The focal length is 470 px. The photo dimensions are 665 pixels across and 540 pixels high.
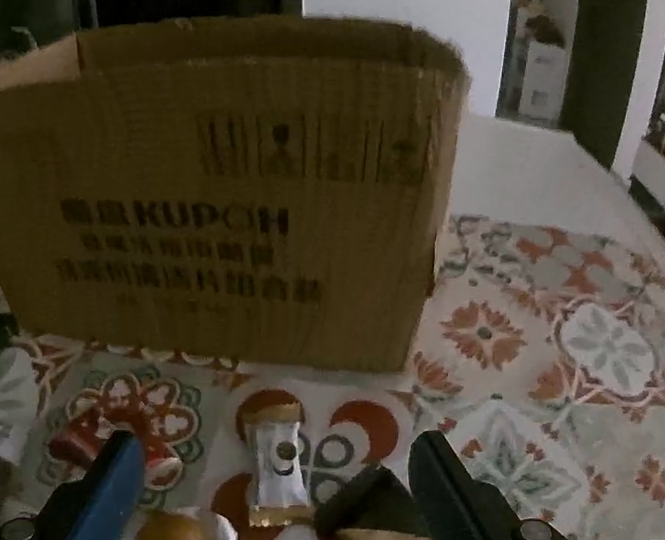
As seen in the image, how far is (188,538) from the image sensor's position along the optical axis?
0.145m

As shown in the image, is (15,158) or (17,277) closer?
(15,158)

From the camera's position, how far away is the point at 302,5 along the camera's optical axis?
3.864 feet

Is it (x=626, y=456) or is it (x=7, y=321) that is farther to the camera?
(x=7, y=321)

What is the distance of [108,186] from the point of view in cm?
17.2

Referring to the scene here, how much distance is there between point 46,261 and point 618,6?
3139 mm

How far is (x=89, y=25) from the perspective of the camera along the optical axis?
1298 millimetres

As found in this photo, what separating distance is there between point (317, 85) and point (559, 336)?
21.3cm

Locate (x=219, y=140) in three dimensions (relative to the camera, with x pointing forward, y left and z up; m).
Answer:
(0.159, 0.039, 0.047)

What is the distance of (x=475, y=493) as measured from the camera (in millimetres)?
85

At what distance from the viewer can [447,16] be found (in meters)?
1.172

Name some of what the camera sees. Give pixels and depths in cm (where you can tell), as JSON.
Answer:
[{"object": "white table", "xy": [536, 144], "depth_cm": 53.8}, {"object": "open cardboard box", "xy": [210, 212], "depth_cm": 17.8}, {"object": "black-gold packet", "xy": [392, 538], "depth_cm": 15.5}, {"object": "floral runner", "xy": [597, 334], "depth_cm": 26.9}, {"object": "red packet", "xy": [89, 444]}, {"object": "round gold candy", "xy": [170, 538], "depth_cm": 14.3}]

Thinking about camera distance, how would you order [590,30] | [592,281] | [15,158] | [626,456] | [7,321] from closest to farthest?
[15,158], [626,456], [7,321], [592,281], [590,30]

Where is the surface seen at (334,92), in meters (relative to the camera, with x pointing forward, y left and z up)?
(0.147, -0.002, 0.058)

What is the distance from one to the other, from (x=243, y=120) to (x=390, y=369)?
13.9 centimetres

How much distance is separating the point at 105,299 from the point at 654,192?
7.924 ft

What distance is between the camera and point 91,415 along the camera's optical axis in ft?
0.588

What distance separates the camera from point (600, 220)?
394 mm
